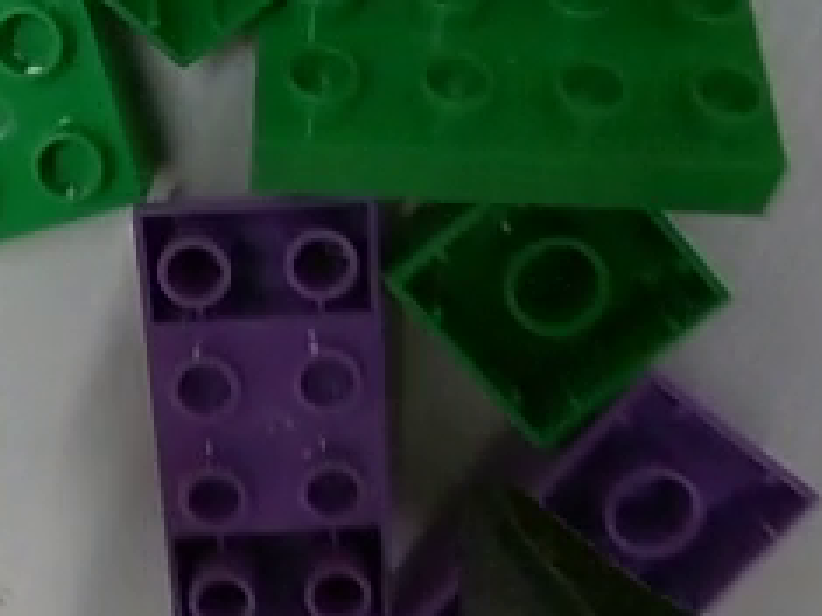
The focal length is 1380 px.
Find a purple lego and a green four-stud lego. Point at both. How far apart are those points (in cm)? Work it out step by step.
Purple lego: pixel (264, 288), depth ~ 18.1 cm
Green four-stud lego: pixel (5, 117), depth ~ 17.2 cm
Gap in the image plane ~ 3.9 cm
Depth gap = 18.1 - 17.2 = 0.9 cm
Distance = sqrt(gap in the image plane**2 + depth gap**2) = sqrt(3.9**2 + 0.9**2) = 4.0 cm
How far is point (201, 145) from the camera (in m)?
0.191
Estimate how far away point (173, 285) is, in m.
0.176
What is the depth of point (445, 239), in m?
0.172
